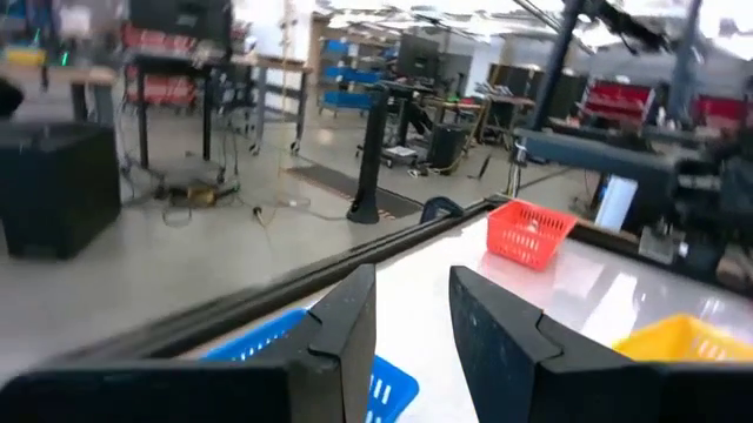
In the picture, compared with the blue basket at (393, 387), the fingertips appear higher.
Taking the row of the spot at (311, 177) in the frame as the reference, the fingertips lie below it.
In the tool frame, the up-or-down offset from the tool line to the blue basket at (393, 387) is 0.130m down.
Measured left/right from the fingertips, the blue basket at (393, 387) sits 0.002m left.
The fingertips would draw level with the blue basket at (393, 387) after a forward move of 0.094m.
